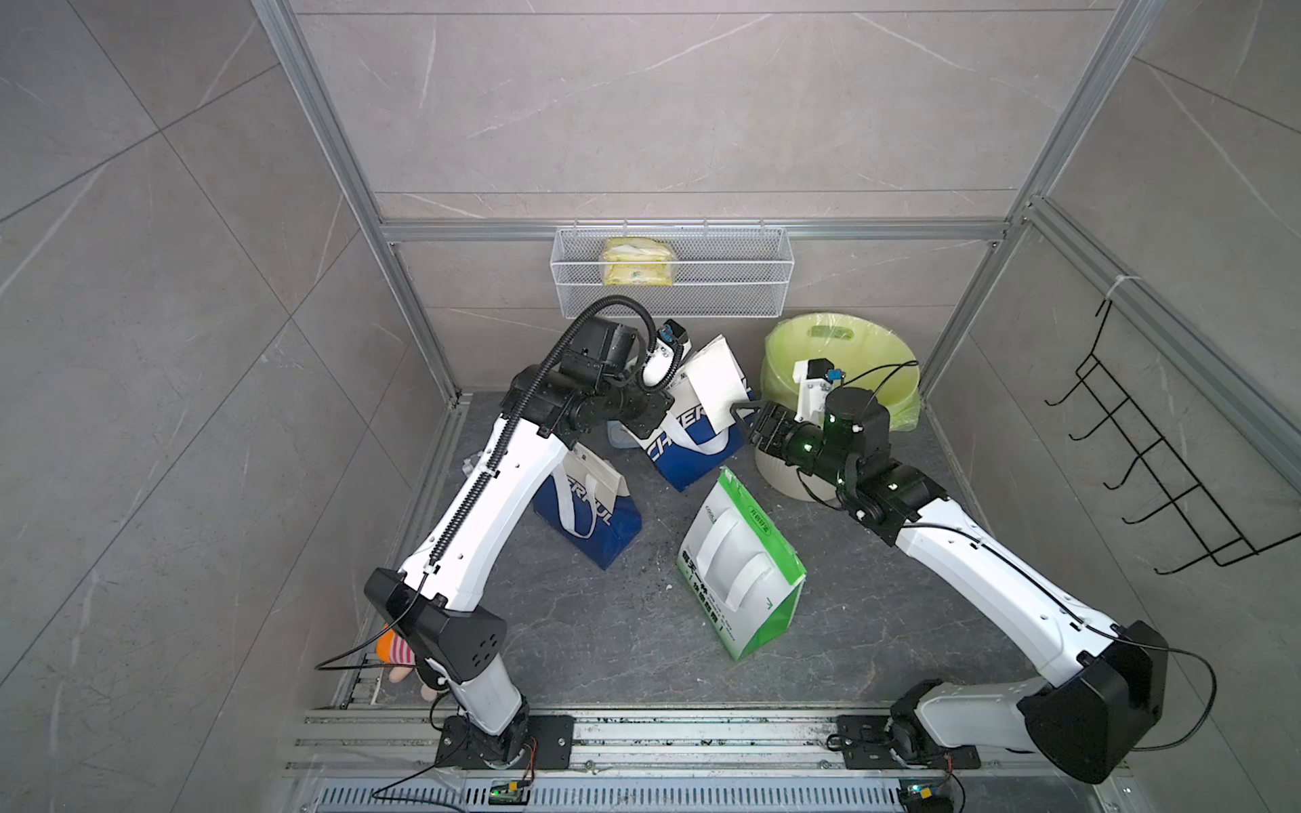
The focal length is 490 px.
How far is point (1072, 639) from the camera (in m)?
0.416
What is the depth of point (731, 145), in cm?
83.4
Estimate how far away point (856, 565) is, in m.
0.938
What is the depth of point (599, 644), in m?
0.848
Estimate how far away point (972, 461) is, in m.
1.110
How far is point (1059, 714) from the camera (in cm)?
41.9
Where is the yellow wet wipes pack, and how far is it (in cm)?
(627, 261), 88.8 cm
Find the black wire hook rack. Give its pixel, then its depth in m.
(1189, 502), 0.651 m
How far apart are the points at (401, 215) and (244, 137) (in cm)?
27.0
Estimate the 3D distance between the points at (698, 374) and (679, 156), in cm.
41.6
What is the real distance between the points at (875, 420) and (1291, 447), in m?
0.429
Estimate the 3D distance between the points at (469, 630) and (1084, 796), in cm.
89.9
